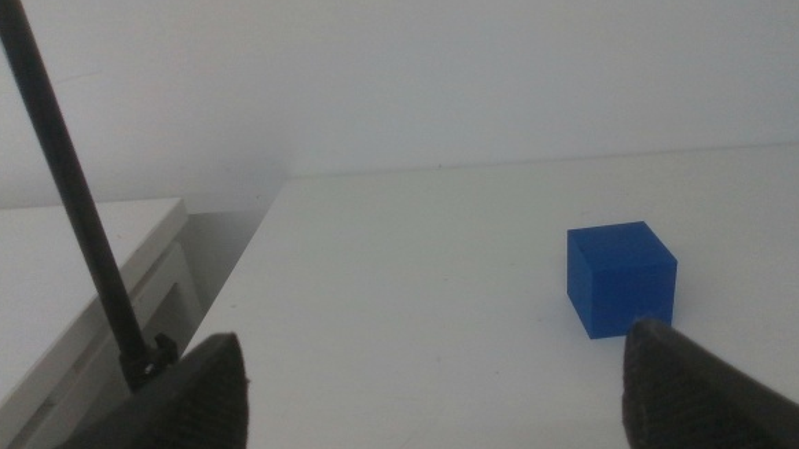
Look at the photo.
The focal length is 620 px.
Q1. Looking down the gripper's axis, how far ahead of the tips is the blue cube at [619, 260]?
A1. around 23.3 cm

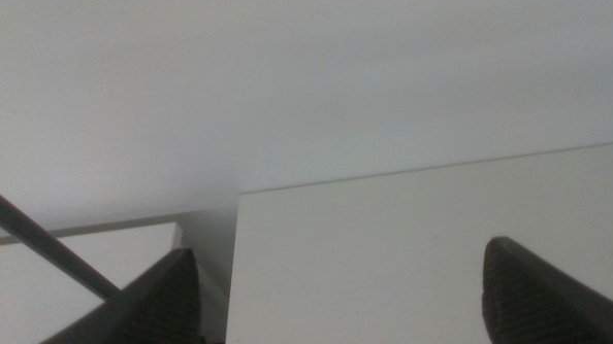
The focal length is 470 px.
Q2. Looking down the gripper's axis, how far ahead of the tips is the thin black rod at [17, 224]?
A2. around 27.2 cm

